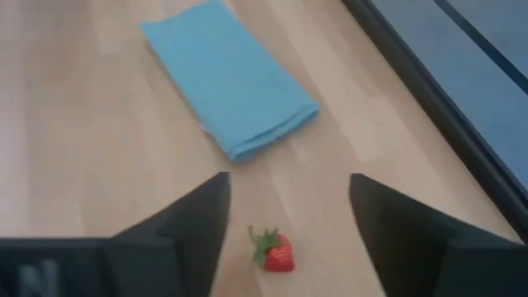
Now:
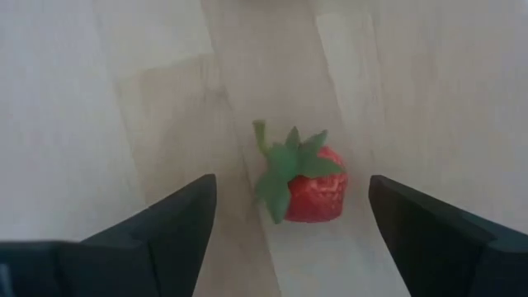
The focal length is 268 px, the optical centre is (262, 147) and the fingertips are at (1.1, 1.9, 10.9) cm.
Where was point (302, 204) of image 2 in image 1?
[271, 259]
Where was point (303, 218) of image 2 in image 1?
[273, 268]
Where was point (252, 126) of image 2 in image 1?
[247, 229]
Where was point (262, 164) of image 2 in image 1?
[254, 247]
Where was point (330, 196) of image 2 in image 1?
[282, 254]
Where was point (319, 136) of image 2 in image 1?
[275, 230]
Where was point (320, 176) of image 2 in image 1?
[276, 247]
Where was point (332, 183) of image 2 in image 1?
[282, 248]
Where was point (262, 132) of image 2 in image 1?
[252, 231]
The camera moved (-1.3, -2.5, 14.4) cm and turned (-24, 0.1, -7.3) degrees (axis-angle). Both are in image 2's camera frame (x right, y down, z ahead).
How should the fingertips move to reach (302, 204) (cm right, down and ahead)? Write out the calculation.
In image 1: (271, 259)
Lens distortion: small
With the camera's turn undone = (271, 259) rotated by (24, -0.1, 7.3) degrees = (264, 141)
Disparity in y = 141 − 204 = -63 px
Pixels from centre = 141 − 147 = -6 px
Depth = (focal length × move down − pixels from centre × move ahead) ÷ disparity = (268 × (-2.5) − (-6) × 14.4) ÷ (-63) = (-670 − (-86.4)) ÷ (-63) = -583.6 ÷ (-63) = 9.3 cm
Right of the camera = (x − centre x) × depth ÷ focal length = (302 − 262) × 9.3 ÷ 268 = 1.4 cm
Down from the camera = (y − centre y) × depth ÷ focal length = (204 − 147) × 9.3 ÷ 268 = 2.0 cm
Offset = (right, down, depth) − fingertips = (1.4, 2.0, 9.3) − (1.1, 1.9, 10.9) = (0.3, 0.1, -1.6) cm
Between the fingers? yes
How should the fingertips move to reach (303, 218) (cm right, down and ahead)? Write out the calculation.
In image 1: (273, 268)
Lens distortion: small
With the camera's turn undone = (273, 268) rotated by (24, -0.1, 7.3) degrees = (264, 149)
Disparity in y = 149 − 218 = -69 px
Pixels from centre = 149 − 147 = 2 px
Depth = (focal length × move down − pixels from centre × move ahead) ÷ disparity = (268 × (-2.5) − 2 × 14.4) ÷ (-69) = (-670 − 28.8) ÷ (-69) = -698.8 ÷ (-69) = 10.1 cm
Right of the camera = (x − centre x) × depth ÷ focal length = (303 − 262) × 10.1 ÷ 268 = 1.5 cm
Down from the camera = (y − centre y) × depth ÷ focal length = (218 − 147) × 10.1 ÷ 268 = 2.7 cm
Offset = (right, down, depth) − fingertips = (1.5, 2.7, 10.1) − (1.1, 1.9, 10.9) = (0.4, 0.8, -0.8) cm
Between the fingers? yes
